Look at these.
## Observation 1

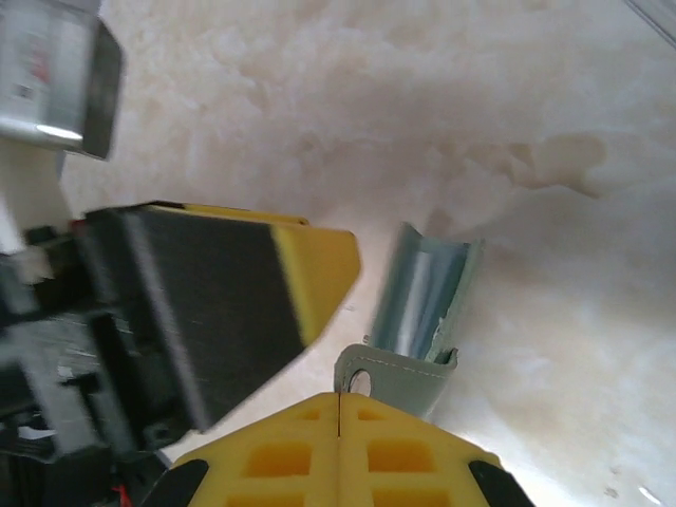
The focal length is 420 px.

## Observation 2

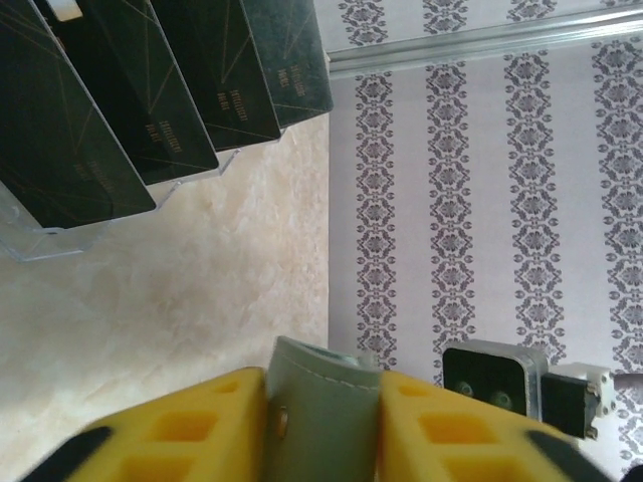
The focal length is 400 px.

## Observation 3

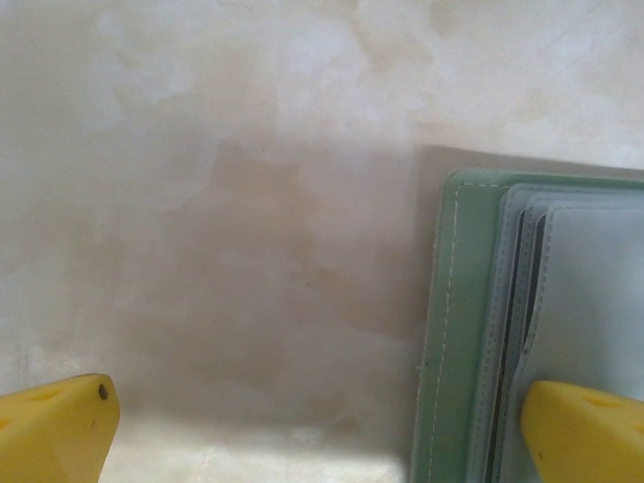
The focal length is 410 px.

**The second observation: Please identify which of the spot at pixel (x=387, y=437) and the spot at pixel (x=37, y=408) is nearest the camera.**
The spot at pixel (x=387, y=437) is in front.

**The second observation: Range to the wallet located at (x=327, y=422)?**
Roughly 7.5 cm from the viewpoint.

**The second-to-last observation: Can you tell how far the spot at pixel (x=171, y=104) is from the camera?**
It's 15.7 cm away.

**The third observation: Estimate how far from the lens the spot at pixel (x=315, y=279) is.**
Close to 10.2 cm.

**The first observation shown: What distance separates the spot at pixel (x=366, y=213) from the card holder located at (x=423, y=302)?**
6.2 cm

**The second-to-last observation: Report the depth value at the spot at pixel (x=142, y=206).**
16.6 cm.

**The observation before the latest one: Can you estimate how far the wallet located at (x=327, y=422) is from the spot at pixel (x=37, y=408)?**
About 16.2 cm, straight-line.

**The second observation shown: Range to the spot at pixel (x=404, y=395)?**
I'd estimate 7.7 cm.

